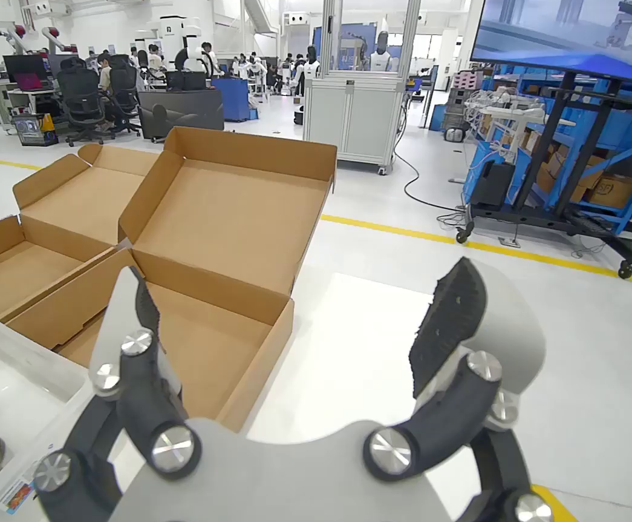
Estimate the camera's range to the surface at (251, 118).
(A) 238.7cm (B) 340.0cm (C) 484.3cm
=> (C)
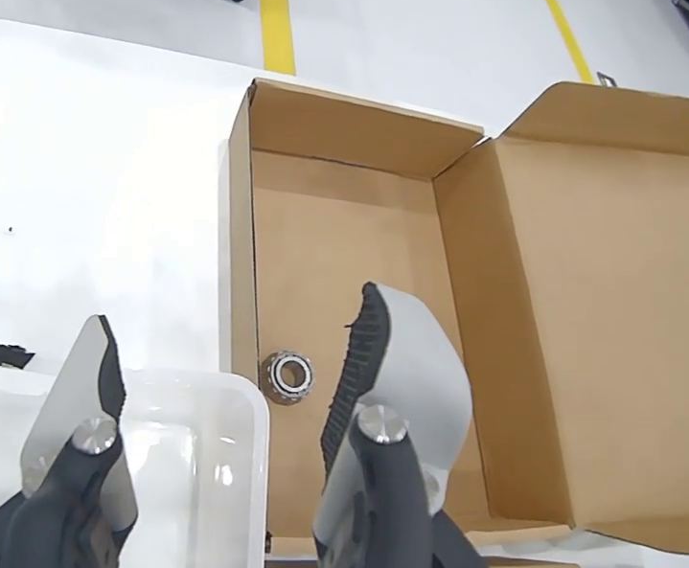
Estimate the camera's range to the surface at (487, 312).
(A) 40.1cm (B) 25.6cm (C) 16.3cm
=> (A)
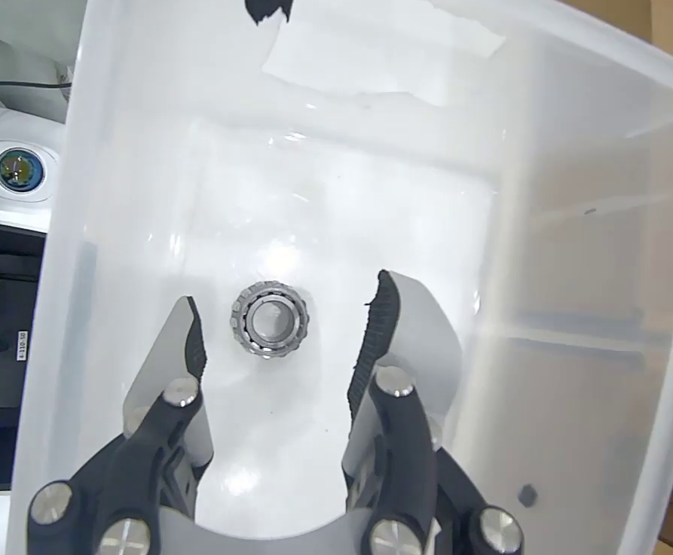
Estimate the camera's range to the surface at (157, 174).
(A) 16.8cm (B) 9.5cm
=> (A)
